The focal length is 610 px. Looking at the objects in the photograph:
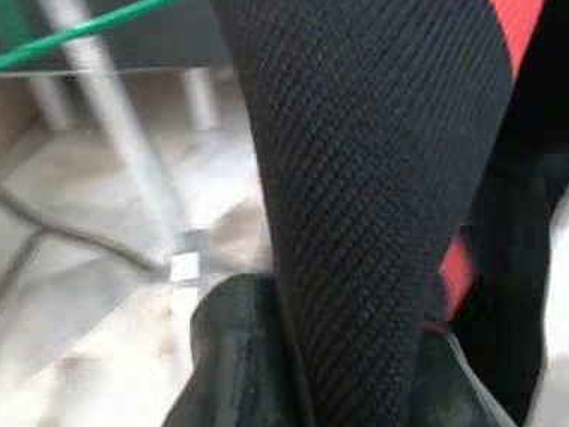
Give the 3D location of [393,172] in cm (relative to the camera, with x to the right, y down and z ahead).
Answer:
(1.0, -0.4, 5.8)

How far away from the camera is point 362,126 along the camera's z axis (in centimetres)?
5.7

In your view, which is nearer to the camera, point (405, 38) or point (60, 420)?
point (405, 38)

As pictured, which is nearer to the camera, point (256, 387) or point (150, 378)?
point (256, 387)

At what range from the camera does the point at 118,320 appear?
42.95 inches

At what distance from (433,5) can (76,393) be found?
103.5 cm

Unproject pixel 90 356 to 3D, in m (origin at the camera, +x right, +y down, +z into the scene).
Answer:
(-0.340, 0.250, 1.034)

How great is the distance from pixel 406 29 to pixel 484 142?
1.5 cm

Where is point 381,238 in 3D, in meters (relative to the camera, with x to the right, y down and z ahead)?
(0.009, 0.002, 0.057)

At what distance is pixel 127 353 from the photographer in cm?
102.8

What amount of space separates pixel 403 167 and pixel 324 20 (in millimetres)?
16

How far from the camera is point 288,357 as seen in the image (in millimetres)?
64

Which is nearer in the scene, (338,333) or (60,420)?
(338,333)

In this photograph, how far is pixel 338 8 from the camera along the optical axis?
0.06 meters

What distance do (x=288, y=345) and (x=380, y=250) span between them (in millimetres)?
15

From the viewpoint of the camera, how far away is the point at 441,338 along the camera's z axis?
70 mm

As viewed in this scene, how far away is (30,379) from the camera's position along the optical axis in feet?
3.31

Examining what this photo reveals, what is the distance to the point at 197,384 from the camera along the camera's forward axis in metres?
0.06

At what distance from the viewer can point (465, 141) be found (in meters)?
0.06
